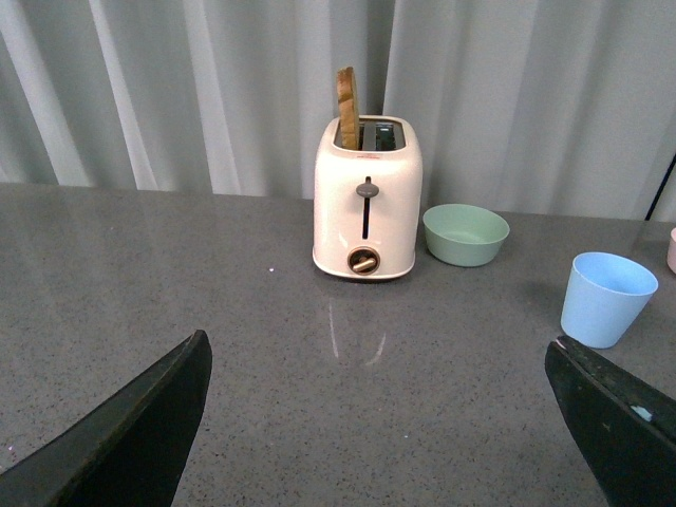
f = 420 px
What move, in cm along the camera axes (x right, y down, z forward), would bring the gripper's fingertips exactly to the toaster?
[2.2, -9.8, 34.8]

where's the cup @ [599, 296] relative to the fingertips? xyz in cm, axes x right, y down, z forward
[25.4, 1.6, 31.8]

